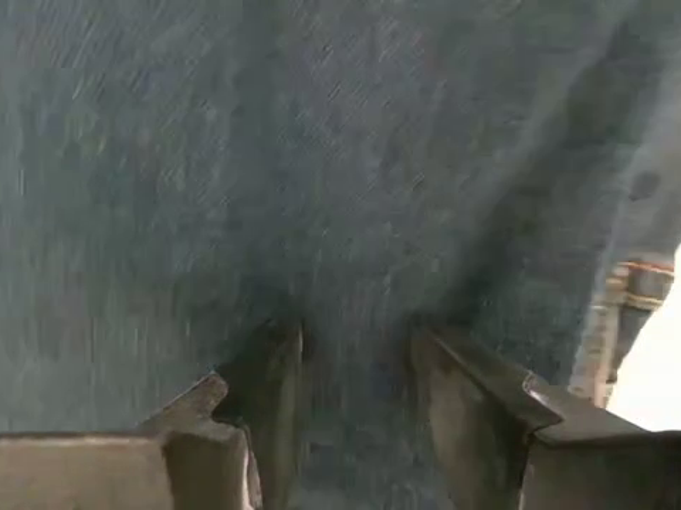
How far away from the viewer does pixel (107, 285) sit?
A) 6.1cm
B) 10.8cm
C) 3.4cm
B)
From this vantage point, how far off is pixel (209, 80)?
A) 15.0cm
B) 9.7cm
B)
How far off is pixel (371, 201) from whoever took this picture?
A) 10.2cm
B) 90.0cm
C) 43.6cm
D) 21.1cm
A)
